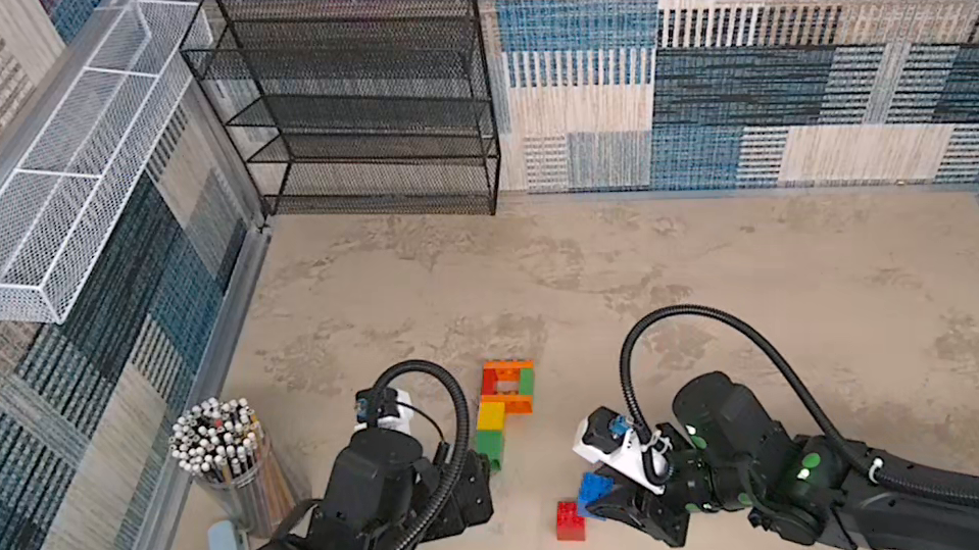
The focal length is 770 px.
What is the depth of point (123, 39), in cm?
89.1
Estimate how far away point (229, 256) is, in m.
1.207
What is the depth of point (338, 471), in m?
0.575
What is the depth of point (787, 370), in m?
0.677
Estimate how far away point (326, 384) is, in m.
1.032
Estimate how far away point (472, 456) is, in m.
0.713
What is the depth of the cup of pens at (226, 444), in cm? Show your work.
Actual size ≈ 10.6 cm
Endpoints: (189, 408), (262, 481)
Apparent size = √((262 − 189)² + (481 − 408)²) = 103 px
Distance from the camera = focal length × actual size / apparent size = 770 × 10.6 / 103 = 79.2 cm
